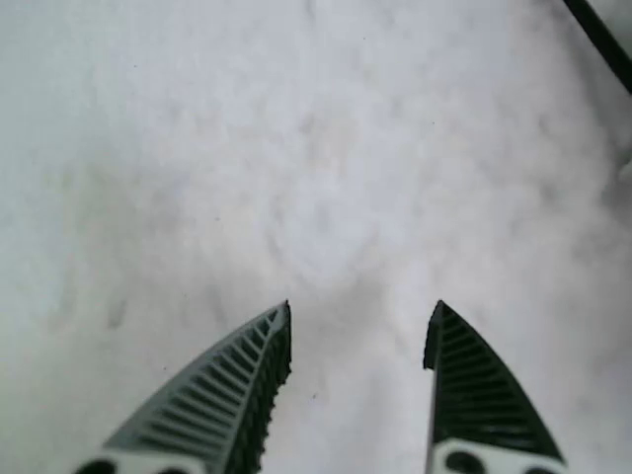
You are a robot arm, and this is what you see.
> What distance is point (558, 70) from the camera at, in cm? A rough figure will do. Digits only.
13
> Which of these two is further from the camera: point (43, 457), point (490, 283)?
point (43, 457)
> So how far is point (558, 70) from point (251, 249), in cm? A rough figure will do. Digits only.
11
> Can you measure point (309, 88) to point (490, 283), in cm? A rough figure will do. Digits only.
8
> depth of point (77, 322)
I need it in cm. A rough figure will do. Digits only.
15
